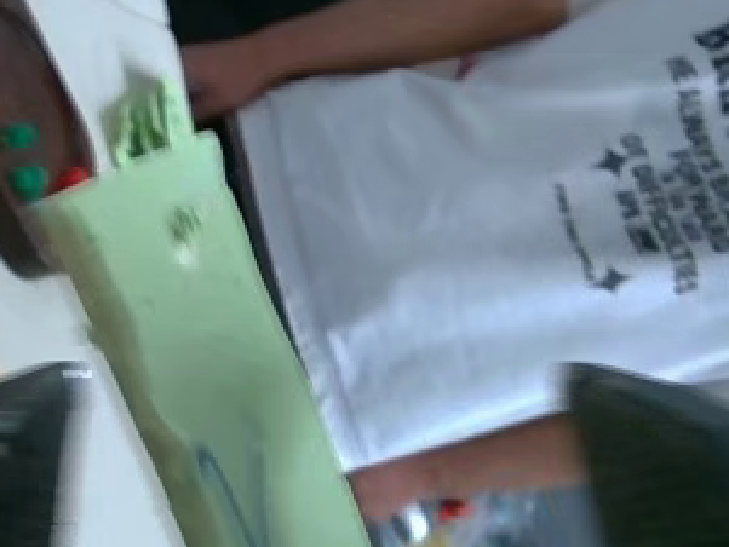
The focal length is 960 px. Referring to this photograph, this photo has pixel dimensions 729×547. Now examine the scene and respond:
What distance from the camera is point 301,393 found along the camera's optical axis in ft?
0.485

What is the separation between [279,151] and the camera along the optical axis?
831mm

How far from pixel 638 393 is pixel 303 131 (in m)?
0.751

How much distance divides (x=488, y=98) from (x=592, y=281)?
175mm

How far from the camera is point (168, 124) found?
55.1cm

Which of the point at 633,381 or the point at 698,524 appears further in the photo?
the point at 633,381

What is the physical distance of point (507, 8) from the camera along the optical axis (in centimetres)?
84.7

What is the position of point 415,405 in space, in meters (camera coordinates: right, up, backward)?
(0.041, -0.112, -0.816)

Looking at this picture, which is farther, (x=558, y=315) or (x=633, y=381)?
(x=558, y=315)

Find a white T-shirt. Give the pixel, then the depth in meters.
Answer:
(672,202), 0.806 meters

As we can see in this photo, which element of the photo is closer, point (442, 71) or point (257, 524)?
point (257, 524)

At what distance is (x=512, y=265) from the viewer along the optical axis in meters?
0.804

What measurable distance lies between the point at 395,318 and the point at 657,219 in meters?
0.221

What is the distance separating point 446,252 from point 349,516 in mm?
661

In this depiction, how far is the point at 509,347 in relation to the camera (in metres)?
0.811

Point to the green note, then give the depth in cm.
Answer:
(233, 446), 11.7 cm

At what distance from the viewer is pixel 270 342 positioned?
14.2 cm

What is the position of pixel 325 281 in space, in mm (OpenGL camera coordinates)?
(-34, -8, -810)

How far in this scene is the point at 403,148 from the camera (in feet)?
2.696
